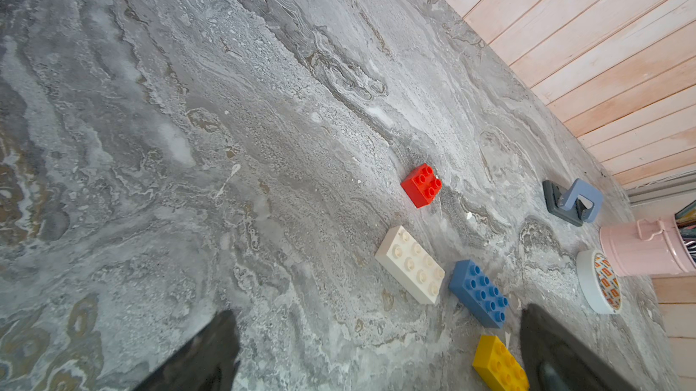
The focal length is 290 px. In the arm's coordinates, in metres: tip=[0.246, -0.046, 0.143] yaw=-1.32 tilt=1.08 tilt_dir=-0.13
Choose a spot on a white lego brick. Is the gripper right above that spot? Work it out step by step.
White lego brick: at (402, 257)
Spot straight below the gripper: (266, 318)
Gap right in the picture ≈ 0.102 m
Gap up in the picture ≈ 0.044 m
Picture right, in the arm's axes = (cos(yaw), sin(yaw)) = (cos(-1.32), sin(-1.32)) = (0.248, -0.969)
Picture up, in the arm's axes = (-sin(yaw), cos(yaw)) = (0.969, 0.248)
Move = gap right × picture right + gap up × picture up = 0.102 × (0.248, -0.969) + 0.044 × (0.969, 0.248) = (0.068, -0.088) m
Goal = tip + move = (0.246, -0.046) + (0.068, -0.088) = (0.314, -0.134) m
Distance to move = √(0.068² + (-0.088)²) = 0.111 m
Lined up (within 0.02 m)? 0.111 ≥ 0.02, so no
